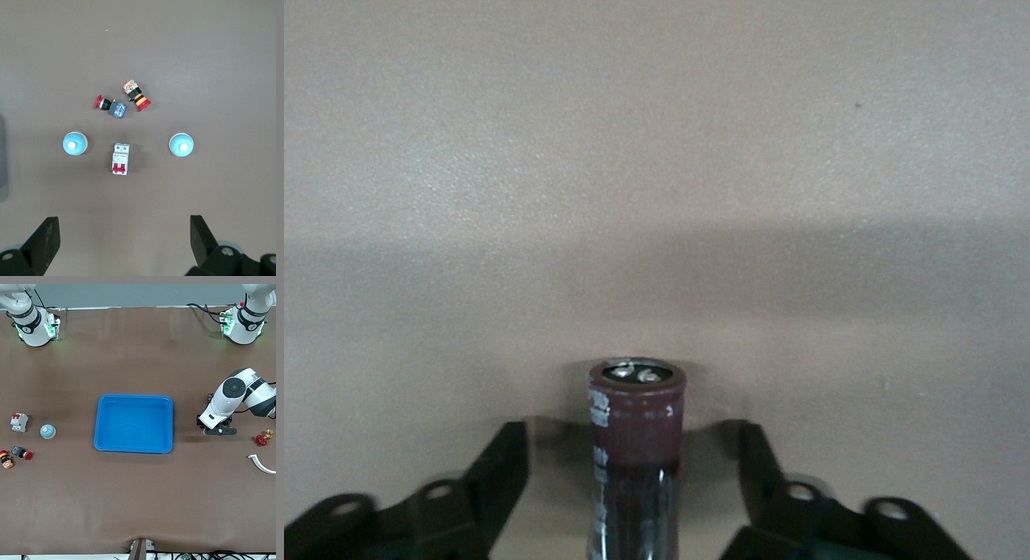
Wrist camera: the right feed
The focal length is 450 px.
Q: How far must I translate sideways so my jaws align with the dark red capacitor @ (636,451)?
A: 0.004 m right
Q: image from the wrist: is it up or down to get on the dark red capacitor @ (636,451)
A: Up
